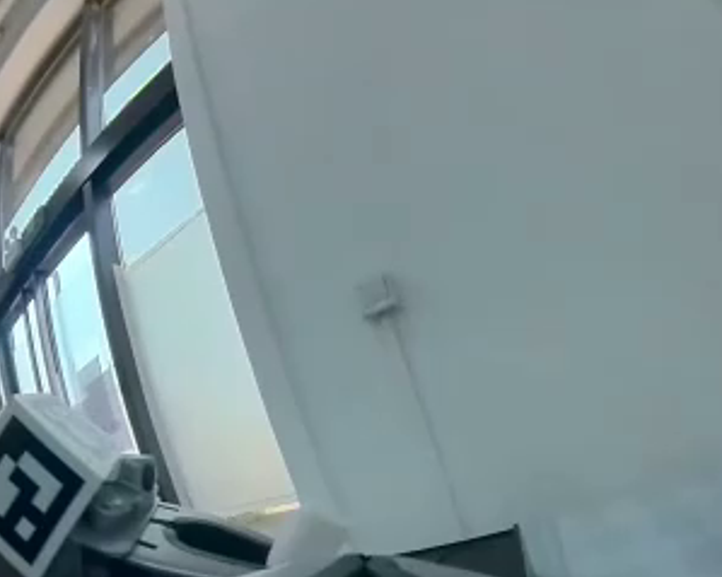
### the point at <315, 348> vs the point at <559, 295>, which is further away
point at <315, 348>

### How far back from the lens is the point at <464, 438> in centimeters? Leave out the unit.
71.1

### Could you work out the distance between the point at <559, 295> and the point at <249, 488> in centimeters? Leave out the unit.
129.8

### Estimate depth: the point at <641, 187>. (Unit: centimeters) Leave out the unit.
66.5

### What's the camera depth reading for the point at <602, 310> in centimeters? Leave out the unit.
65.6

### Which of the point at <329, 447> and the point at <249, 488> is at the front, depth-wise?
point at <329, 447>

